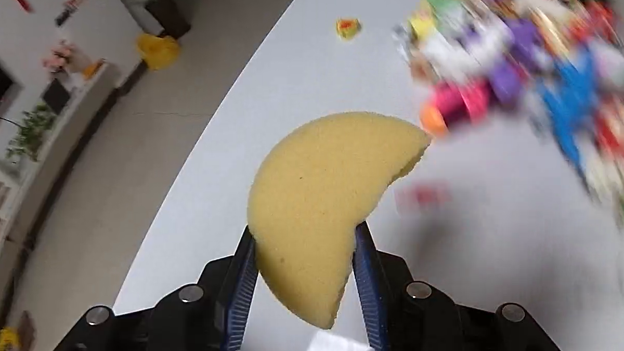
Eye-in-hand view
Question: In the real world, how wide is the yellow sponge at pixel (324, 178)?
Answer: Probably around 43 mm.

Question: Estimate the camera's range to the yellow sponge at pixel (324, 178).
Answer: Roughly 119 mm.

